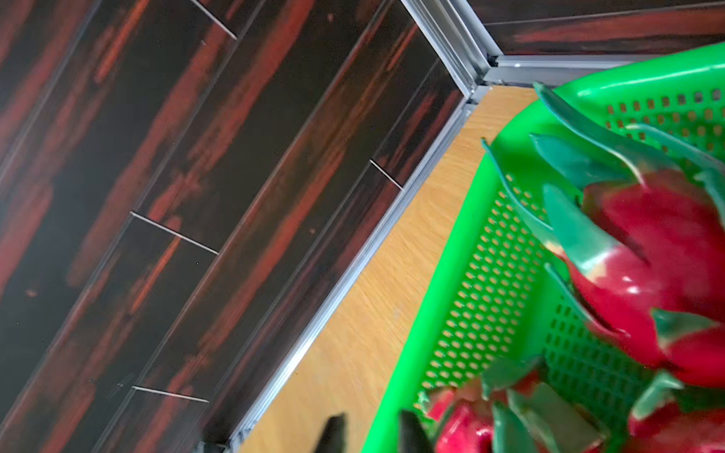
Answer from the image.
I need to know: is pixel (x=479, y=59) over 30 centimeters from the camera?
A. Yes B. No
A. Yes
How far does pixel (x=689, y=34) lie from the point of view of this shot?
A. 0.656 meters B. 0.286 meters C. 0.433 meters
B. 0.286 meters
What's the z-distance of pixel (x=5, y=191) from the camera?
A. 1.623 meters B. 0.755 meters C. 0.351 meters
C. 0.351 meters
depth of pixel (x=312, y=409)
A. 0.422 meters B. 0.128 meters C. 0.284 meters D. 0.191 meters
A. 0.422 meters
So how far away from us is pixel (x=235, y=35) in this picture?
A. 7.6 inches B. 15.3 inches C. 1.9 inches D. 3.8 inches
B. 15.3 inches
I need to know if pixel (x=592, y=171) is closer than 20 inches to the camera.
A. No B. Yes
B. Yes
